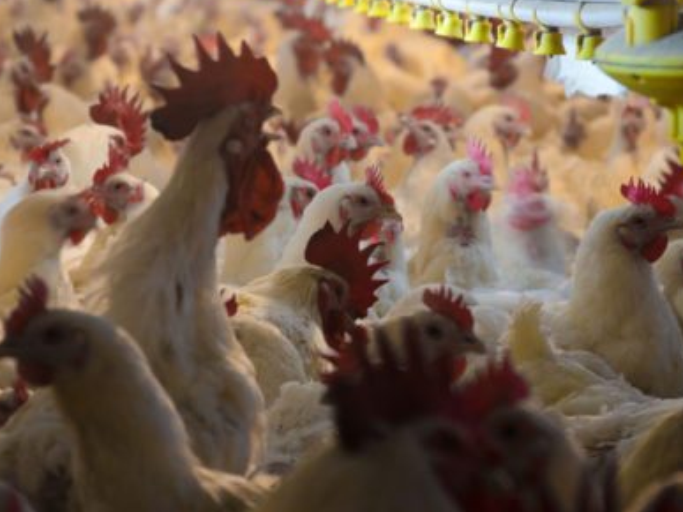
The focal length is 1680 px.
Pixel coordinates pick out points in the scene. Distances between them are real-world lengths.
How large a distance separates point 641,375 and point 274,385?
41.5 inches

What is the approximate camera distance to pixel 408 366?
2074mm

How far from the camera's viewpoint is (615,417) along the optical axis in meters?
3.44

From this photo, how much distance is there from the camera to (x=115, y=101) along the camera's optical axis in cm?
558

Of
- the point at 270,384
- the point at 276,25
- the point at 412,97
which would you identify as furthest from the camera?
the point at 276,25

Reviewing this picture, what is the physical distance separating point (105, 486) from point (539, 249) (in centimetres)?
333

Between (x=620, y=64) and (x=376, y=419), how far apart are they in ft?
2.94

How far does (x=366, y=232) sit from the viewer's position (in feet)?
14.7

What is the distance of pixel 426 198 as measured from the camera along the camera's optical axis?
210 inches

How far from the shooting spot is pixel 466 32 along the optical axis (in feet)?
14.7

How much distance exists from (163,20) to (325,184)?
7.36 meters

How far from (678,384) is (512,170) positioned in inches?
79.9

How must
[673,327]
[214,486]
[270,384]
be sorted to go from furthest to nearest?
[673,327]
[270,384]
[214,486]

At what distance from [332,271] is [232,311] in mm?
377

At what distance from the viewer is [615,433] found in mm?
3381

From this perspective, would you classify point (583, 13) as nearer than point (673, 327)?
Yes

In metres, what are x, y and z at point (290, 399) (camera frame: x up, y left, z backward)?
(-0.29, 0.11, -3.46)

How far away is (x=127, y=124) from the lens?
5.43m

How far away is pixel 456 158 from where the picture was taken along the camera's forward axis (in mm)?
6443

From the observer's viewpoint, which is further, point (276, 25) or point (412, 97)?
point (276, 25)

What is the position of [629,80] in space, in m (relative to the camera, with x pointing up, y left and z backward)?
(0.27, -0.45, -2.64)

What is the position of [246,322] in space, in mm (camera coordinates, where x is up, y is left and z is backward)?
(-145, 209, -3698)

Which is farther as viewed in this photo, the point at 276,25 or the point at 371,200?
the point at 276,25
